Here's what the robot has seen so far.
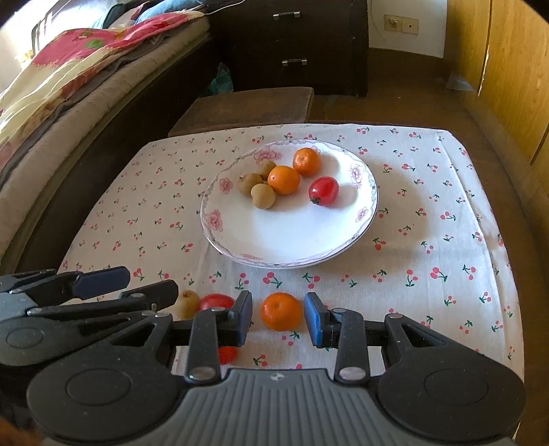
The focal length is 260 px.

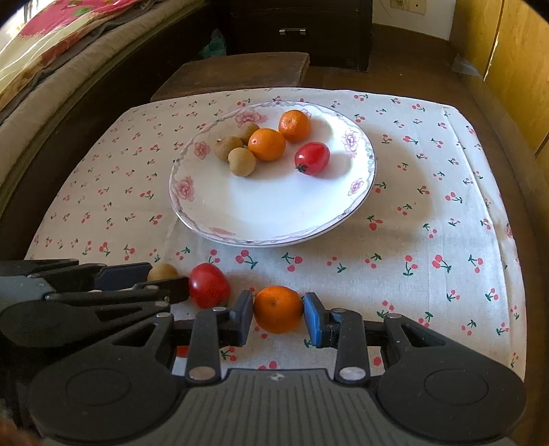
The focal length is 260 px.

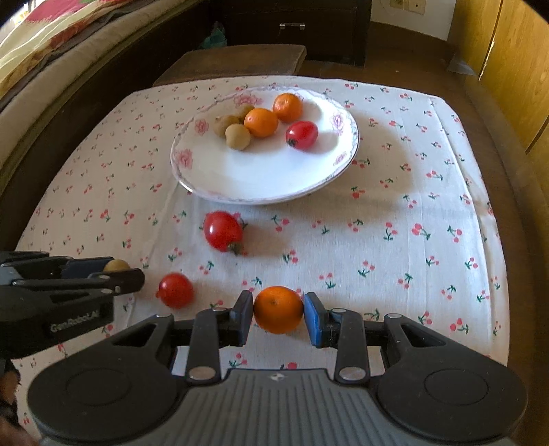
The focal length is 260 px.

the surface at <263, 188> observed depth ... 0.231 m
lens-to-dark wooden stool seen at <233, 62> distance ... 0.390 m
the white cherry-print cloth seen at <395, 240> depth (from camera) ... 0.200 m
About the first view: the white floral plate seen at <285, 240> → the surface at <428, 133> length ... 0.288 m
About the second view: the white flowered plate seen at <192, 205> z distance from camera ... 0.214 m
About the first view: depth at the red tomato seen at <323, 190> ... 0.258 m
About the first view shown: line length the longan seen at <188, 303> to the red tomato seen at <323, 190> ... 0.172 m
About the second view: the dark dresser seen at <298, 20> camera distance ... 0.641 m
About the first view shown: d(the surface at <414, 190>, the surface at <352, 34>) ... 0.764 m
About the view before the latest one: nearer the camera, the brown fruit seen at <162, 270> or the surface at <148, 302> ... the surface at <148, 302>
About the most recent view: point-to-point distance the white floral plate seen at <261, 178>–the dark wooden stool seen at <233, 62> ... 0.320 m
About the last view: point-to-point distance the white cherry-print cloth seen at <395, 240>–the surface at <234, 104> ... 0.237 m
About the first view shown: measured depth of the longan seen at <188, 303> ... 0.216 m
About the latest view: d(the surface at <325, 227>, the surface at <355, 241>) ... 0.028 m
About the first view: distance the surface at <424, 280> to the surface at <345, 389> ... 0.201 m
